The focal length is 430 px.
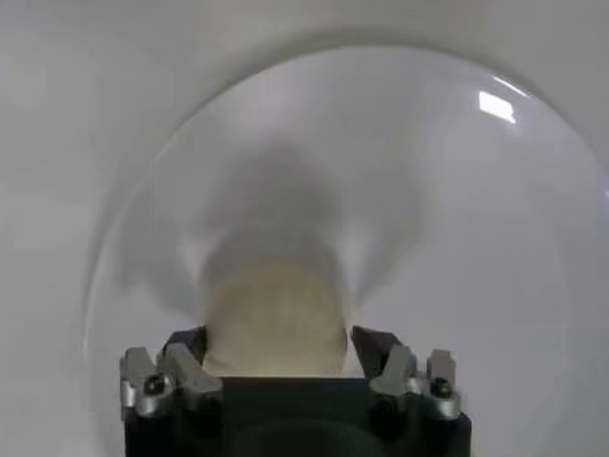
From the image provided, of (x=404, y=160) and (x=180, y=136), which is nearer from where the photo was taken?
(x=180, y=136)

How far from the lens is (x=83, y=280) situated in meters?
0.226

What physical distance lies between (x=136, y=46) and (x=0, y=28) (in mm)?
74

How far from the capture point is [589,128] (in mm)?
287

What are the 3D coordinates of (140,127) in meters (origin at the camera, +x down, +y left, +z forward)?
(-0.056, 0.092, 0.234)

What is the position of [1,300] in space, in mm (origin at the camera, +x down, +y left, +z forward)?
(39, 164, 218)

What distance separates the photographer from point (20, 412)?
8.57 inches

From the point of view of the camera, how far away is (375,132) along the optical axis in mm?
247

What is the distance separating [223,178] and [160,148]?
4.2 centimetres

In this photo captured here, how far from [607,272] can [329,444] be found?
0.238 m

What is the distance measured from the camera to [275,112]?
231mm

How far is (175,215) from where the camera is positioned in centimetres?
22.4

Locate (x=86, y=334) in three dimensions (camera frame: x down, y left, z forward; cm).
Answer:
(5.7, 11.8, 22.2)

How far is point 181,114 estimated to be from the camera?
0.238m

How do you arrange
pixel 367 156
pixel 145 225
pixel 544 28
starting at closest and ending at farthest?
pixel 145 225 → pixel 367 156 → pixel 544 28

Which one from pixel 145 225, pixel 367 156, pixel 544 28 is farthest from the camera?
pixel 544 28

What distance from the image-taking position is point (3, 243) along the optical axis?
219 mm

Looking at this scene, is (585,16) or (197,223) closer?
(197,223)

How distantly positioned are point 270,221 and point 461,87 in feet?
0.417

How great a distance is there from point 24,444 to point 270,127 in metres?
0.217

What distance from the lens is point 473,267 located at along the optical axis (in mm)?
266

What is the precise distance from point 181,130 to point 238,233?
0.206 feet
